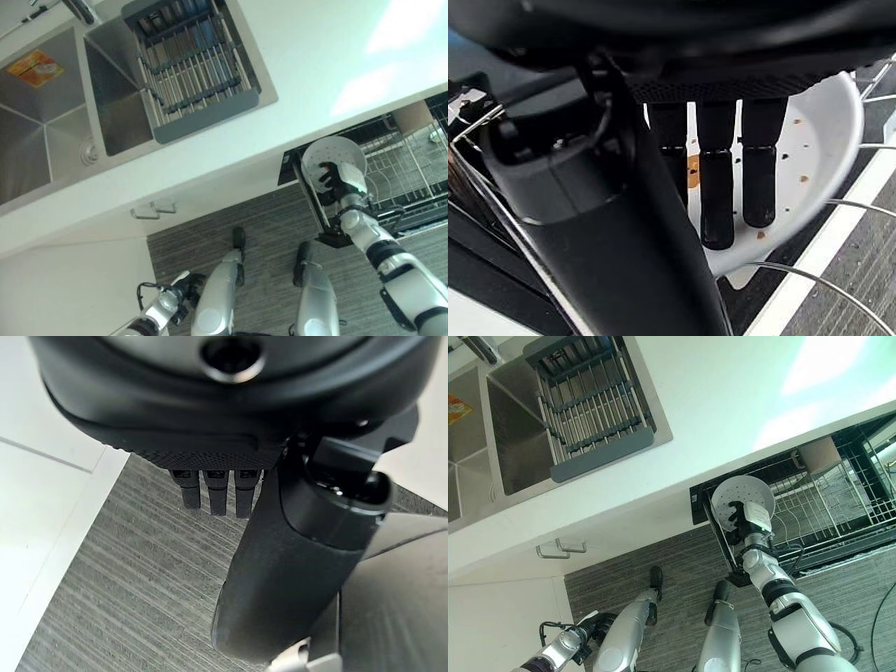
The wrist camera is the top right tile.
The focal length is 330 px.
**Question:** Say the depth of the surface at (874,16).
a) 24 millimeters b) 49 millimeters
**Answer:** b

**Question:** When you look at this photo, can you tell me which of the two, the surface at (808,309) or the surface at (609,221), is positioned farther away from the camera that took it?
a) the surface at (808,309) b) the surface at (609,221)
**Answer:** a

**Question:** distance from camera to the surface at (611,275)?
a) 37 millimeters b) 15 millimeters c) 23 millimeters d) 60 millimeters
**Answer:** d

**Question:** nearer the camera? the surface at (728,111) or the surface at (733,76)
a) the surface at (728,111) b) the surface at (733,76)
**Answer:** b

